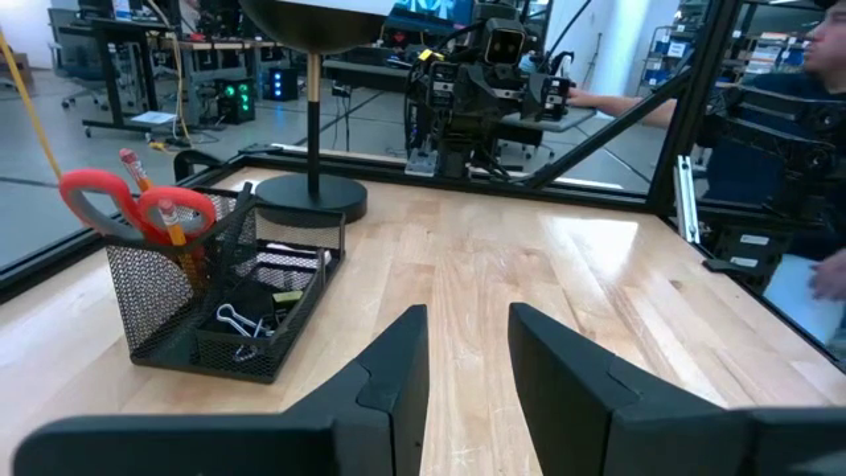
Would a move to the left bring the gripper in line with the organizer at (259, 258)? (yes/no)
Yes
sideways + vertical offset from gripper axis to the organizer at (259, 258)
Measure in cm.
The gripper should go 15.7 centimeters to the left and 8.5 centimeters down.
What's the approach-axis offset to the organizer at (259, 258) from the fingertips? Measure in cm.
I'd say 24.9 centimeters.
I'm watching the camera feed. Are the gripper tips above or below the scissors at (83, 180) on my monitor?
The gripper tips appear below the scissors at (83, 180) in the shot.
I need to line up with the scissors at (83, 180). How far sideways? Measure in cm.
Looks like 18.3 centimeters to the left.
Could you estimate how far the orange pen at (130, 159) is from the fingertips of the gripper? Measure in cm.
22.3 centimeters away.
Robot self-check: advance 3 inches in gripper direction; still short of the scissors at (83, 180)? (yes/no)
Yes
